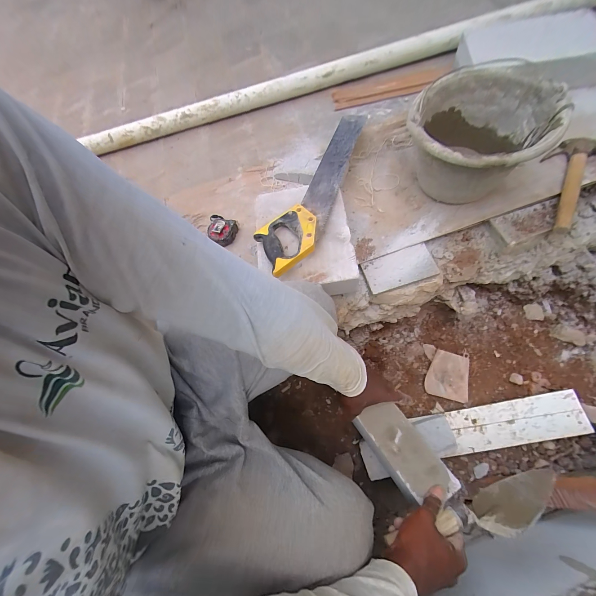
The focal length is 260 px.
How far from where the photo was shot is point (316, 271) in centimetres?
51.2

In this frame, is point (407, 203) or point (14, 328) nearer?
point (14, 328)

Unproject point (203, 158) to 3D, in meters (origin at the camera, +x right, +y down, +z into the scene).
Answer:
(-0.310, -0.456, 0.849)

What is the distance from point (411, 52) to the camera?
2.666ft

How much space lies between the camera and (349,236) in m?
0.526

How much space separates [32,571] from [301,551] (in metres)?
0.272

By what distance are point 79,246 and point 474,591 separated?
65.3 centimetres

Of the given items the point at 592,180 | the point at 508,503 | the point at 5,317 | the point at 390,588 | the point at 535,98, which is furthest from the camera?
the point at 592,180

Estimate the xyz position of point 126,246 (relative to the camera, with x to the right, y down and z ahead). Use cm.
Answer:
(-11.6, -3.5, 17.5)

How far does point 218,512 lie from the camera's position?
33.9 cm

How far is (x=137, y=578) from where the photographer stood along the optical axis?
1.065 feet

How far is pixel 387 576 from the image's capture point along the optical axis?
1.001 feet

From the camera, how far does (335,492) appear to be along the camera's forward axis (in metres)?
0.357

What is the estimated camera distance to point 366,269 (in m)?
0.584

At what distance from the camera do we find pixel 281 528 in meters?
0.324

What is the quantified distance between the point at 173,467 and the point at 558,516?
713mm

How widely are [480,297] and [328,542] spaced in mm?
679

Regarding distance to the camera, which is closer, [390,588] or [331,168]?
[390,588]

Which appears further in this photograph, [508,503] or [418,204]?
[418,204]

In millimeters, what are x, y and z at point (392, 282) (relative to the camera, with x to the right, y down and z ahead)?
(204, -34, 561)

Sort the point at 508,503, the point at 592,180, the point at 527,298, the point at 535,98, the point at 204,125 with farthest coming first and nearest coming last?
the point at 204,125 → the point at 527,298 → the point at 592,180 → the point at 535,98 → the point at 508,503

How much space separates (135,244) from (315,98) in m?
0.933

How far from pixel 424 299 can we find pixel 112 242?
59.7 centimetres
